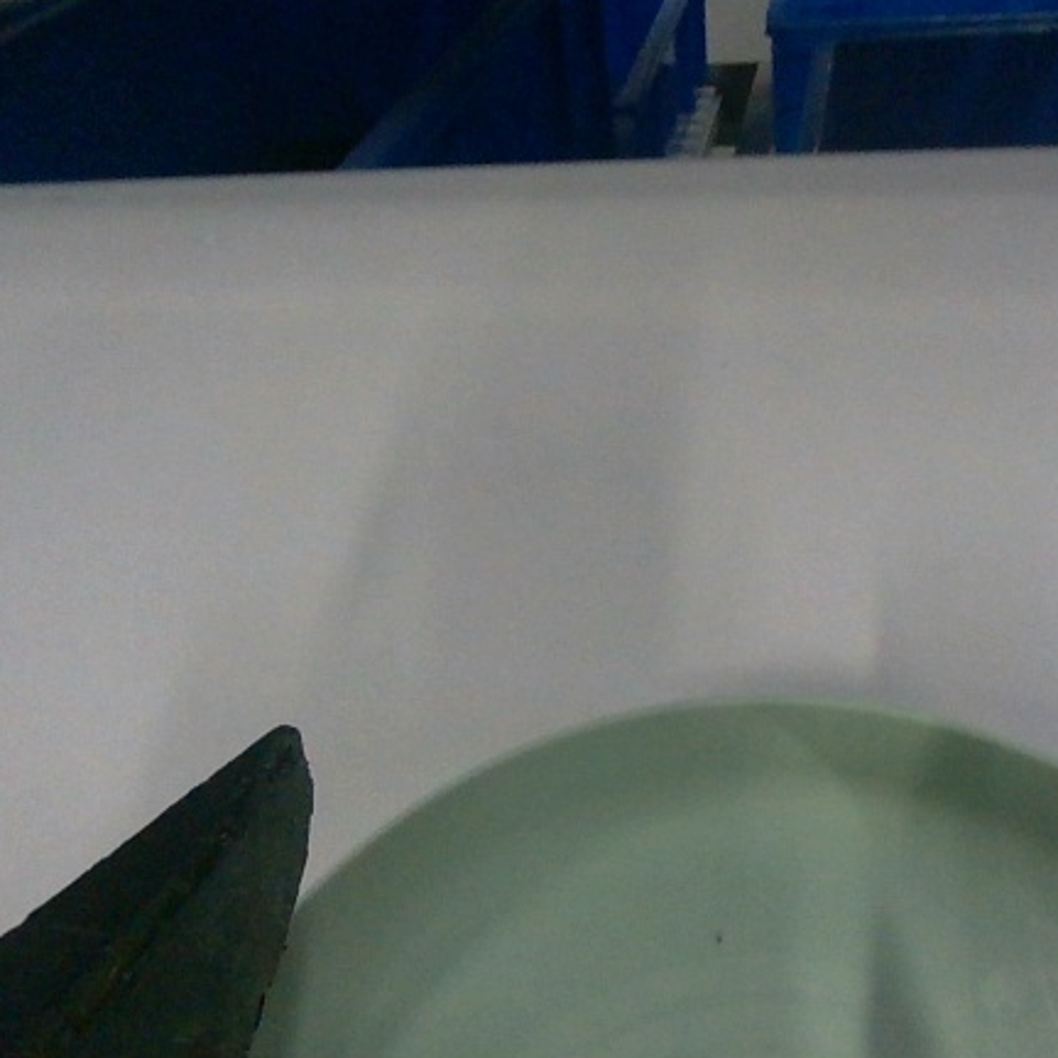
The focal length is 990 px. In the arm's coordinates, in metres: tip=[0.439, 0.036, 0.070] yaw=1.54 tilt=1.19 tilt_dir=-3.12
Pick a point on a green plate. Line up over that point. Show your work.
Green plate: pixel (733, 912)
Spot straight below the gripper: (749, 961)
Offset right in the image ≈ -0.002 m
Offset up in the image ≈ 0.007 m
Image right, in the arm's axes = (cos(yaw), sin(yaw)) = (cos(1.54), sin(1.54)) = (0.031, 1.000)
Image up, in the arm's axes = (-sin(yaw), cos(yaw)) = (-1.000, 0.031)
Move = offset right × image right + offset up × image up = -0.002 × (0.031, 1.000) + 0.007 × (-1.000, 0.031) = (-0.007, -0.002) m
Goal = tip + move = (0.439, 0.036) + (-0.007, -0.002) = (0.432, 0.034) m
Distance to move = √((-0.007)² + (-0.002)²) = 0.007 m
Lined up before moving (within 0.02 m)? 0.007 < 0.02, so yes
